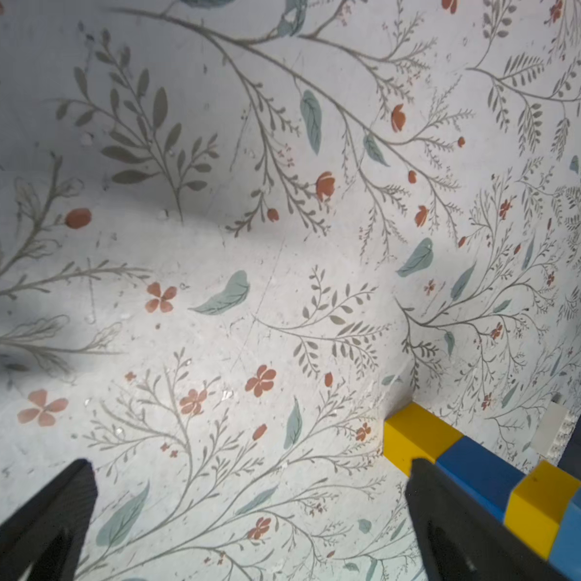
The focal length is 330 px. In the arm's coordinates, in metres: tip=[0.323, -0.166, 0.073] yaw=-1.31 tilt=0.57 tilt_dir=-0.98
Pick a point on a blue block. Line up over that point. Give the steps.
Blue block: pixel (486, 477)
Going straight down, the gripper lands at: (181, 380)
Error right in the image ≈ 0.159 m
Error up in the image ≈ -0.078 m
Image right, in the arm's axes = (cos(yaw), sin(yaw)) = (cos(-1.31), sin(-1.31)) = (0.258, -0.966)
Image up, in the arm's axes = (-sin(yaw), cos(yaw)) = (0.966, 0.258)
Move = error right · image right + error up · image up = 0.159 · (0.258, -0.966) + (-0.078) · (0.966, 0.258) = (-0.034, -0.174) m
Goal = tip + move = (0.323, -0.166) + (-0.034, -0.174) = (0.289, -0.340) m
Length of the move = √((-0.034)² + (-0.174)²) = 0.177 m
Lined up before moving (within 0.02 m)? 0.177 ≥ 0.02, so no
